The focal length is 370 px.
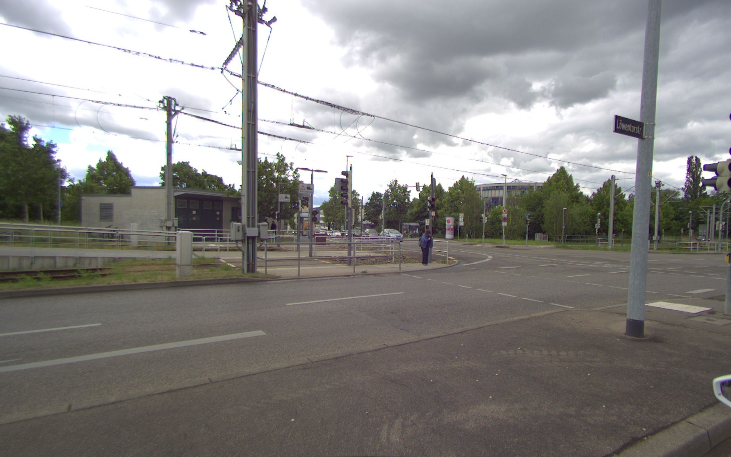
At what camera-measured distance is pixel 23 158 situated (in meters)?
25.0

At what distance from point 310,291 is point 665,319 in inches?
265

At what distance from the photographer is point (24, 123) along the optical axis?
25.1 meters

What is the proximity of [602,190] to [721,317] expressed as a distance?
2756 inches

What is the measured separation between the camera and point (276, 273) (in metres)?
10.8

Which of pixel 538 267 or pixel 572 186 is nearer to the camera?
pixel 538 267

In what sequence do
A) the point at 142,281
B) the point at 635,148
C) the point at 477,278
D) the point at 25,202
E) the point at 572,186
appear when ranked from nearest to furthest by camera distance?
the point at 635,148 → the point at 142,281 → the point at 477,278 → the point at 25,202 → the point at 572,186

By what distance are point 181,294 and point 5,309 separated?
2672 mm

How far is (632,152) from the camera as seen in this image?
498 cm

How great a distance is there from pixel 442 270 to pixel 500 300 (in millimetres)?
5525

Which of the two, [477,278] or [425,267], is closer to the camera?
[477,278]

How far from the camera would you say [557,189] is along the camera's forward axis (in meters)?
58.2

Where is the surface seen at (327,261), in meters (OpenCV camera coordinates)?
(-1.73, 1.22, 15.95)

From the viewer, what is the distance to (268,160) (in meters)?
31.5

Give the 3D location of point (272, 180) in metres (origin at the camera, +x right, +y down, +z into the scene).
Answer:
(-7.94, -4.03, 31.07)

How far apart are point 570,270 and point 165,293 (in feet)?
44.4

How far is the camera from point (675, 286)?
10446 millimetres

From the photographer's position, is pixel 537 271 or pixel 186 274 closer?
pixel 186 274

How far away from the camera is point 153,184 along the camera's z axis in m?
26.9

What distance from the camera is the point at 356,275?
11.3 m

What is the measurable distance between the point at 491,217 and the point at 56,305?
228 feet

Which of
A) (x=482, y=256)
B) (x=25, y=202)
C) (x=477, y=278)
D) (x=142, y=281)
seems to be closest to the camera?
(x=142, y=281)

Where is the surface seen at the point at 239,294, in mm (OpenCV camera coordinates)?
(-2781, 1314, 8096)
